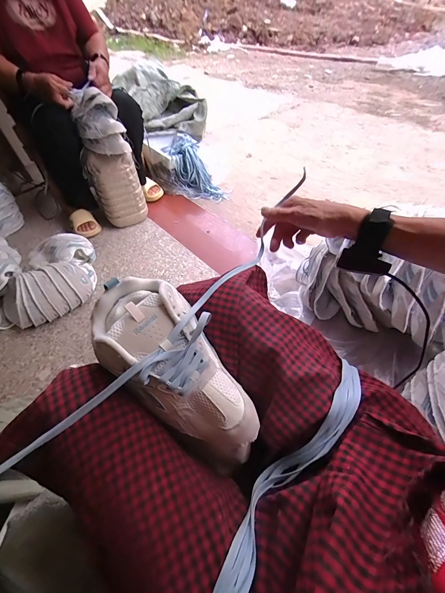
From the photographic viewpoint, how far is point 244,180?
4.754 feet

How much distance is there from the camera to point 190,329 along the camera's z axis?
1.075 feet

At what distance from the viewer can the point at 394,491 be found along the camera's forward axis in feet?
0.814

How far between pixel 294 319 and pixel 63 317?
84.0 cm

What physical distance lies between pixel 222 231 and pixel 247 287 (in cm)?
79.2

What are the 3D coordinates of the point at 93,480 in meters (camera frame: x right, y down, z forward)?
(-0.126, 0.179, 0.266)

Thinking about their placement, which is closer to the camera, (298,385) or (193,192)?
(298,385)

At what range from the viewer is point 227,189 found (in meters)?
1.386

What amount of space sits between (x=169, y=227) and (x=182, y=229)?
61mm

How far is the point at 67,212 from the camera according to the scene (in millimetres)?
1208

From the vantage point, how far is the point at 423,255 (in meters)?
0.363

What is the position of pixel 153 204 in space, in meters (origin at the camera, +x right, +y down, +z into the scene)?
(-0.317, -0.427, 1.264)

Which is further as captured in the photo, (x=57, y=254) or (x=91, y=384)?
(x=57, y=254)

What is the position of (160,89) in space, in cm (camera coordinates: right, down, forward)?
(-36.3, -120.1, 159.0)

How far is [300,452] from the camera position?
31.0cm

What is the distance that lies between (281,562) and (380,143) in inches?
88.88

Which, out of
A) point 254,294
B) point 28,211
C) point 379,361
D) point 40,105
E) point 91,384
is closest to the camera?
point 91,384

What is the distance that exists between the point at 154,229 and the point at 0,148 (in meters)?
0.879

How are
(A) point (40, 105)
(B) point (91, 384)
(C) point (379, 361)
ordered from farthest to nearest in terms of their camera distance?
(A) point (40, 105)
(C) point (379, 361)
(B) point (91, 384)

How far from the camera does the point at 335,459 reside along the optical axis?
0.914 feet

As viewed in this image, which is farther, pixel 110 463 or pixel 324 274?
pixel 324 274

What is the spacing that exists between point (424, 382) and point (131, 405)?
62.0 centimetres

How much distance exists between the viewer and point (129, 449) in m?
0.279
